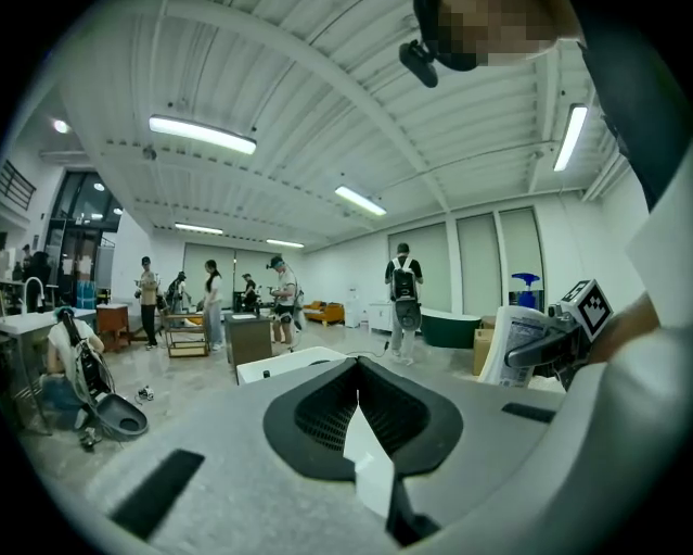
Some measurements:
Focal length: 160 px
The estimated depth of pixel (312, 247) from the camera is 6.01 m.
Pixel (469, 284) appears at a camera distance of 2.92 m.
The straight-line distance between pixel (478, 310) and pixel (216, 242) is 7.61 m.
Between pixel (478, 310) and pixel (316, 335), the greater distance from the camera belongs to pixel (316, 335).
